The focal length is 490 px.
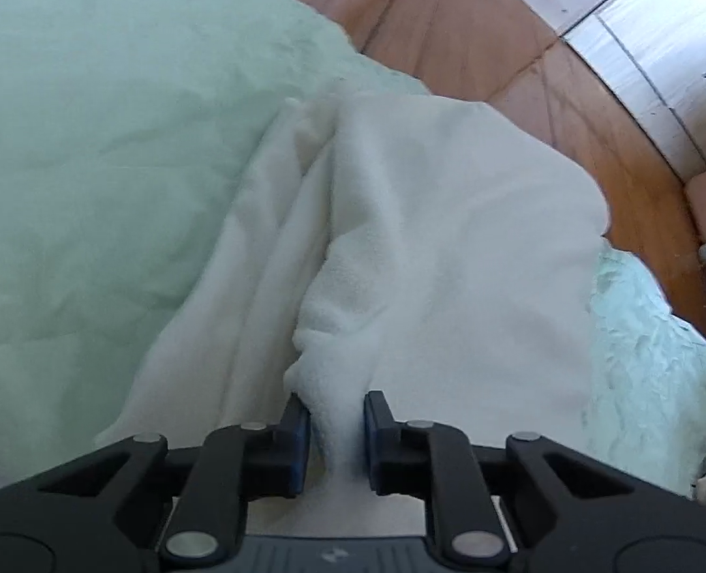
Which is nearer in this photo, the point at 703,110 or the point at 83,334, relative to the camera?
the point at 83,334

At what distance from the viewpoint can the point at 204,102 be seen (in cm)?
30.4

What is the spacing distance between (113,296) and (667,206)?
4.438 ft

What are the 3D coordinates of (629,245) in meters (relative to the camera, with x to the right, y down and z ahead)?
(0.506, -0.081, 0.793)

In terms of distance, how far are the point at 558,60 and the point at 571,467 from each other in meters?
1.228

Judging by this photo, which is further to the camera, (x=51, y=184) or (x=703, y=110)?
(x=703, y=110)

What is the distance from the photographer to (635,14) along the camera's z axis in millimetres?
1045

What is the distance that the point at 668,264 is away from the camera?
3.016ft

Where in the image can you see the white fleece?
(457, 254)

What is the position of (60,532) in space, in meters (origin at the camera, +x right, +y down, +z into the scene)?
(-0.043, 0.036, 0.056)

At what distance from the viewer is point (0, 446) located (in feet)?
0.589

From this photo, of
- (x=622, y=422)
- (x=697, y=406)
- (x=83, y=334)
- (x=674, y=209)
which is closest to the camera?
(x=83, y=334)

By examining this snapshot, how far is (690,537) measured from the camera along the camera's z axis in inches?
2.09

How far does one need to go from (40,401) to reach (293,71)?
29.9 centimetres

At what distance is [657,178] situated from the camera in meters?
1.186

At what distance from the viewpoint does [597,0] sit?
1060 millimetres

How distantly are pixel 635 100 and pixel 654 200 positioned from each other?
1.393ft

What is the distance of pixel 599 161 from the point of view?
0.875 meters
